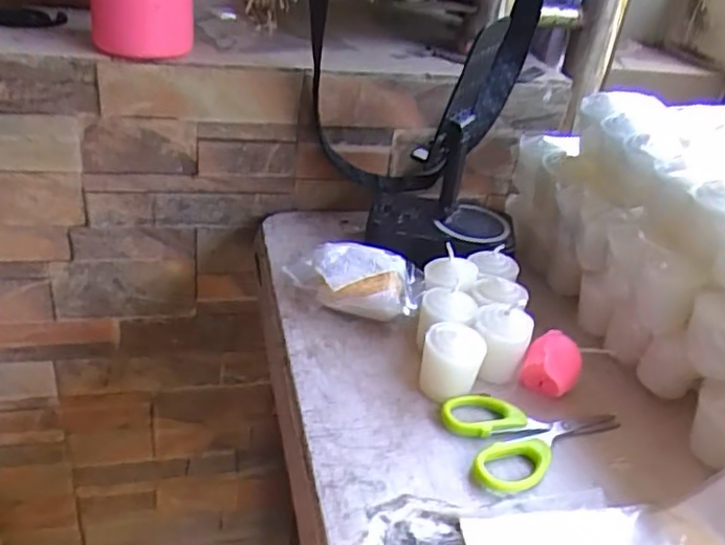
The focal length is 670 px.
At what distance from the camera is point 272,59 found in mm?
603

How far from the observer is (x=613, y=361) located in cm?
47.1

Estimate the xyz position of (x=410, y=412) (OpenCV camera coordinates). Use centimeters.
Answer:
(2.9, 8.6, 41.7)

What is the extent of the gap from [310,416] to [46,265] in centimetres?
36.1

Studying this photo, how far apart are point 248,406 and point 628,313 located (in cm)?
46.2

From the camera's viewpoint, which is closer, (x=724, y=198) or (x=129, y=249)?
(x=724, y=198)

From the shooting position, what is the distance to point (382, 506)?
14.10 inches

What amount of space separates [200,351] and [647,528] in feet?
1.621

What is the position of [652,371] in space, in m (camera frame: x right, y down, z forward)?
(0.196, 0.067, 0.456)

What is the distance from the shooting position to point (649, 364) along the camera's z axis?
1.501 ft

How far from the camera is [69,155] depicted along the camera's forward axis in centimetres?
59.2

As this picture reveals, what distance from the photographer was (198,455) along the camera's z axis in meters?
0.806

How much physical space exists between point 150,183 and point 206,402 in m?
0.276

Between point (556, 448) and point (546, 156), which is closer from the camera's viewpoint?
point (556, 448)

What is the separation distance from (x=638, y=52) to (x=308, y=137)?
154.9 cm

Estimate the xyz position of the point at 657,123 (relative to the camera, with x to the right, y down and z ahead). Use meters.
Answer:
(0.212, -0.107, 0.485)

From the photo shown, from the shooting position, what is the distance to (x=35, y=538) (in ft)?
2.685

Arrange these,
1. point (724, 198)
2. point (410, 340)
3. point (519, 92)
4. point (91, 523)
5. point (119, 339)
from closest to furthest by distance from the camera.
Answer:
point (724, 198) → point (410, 340) → point (519, 92) → point (119, 339) → point (91, 523)

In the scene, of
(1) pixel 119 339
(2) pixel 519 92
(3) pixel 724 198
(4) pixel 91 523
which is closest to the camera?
(3) pixel 724 198

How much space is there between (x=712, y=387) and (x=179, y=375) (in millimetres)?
529

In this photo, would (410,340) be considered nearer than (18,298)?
Yes

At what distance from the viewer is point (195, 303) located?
0.692 meters

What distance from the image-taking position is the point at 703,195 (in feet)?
1.367
